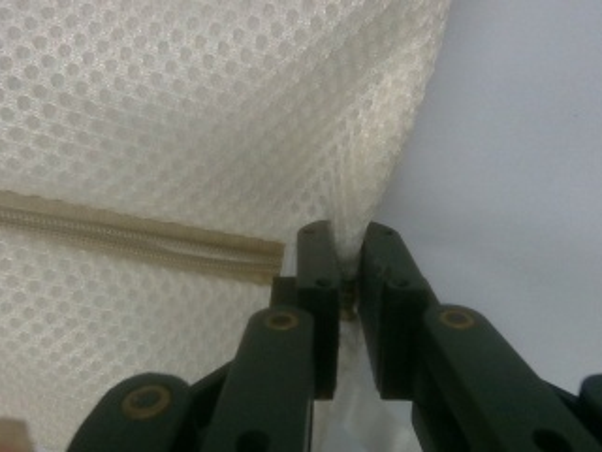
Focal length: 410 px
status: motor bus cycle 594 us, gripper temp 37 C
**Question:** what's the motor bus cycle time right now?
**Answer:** 594 us

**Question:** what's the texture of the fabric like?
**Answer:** It's a mesh with rows of small round holes.

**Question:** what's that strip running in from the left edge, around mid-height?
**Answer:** It's a beige zipper.

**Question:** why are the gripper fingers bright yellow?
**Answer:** They're not yellow, they're black.

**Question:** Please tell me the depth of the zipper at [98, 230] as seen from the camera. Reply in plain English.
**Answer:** The zipper at [98, 230] sits about 11.9 centimetres away.

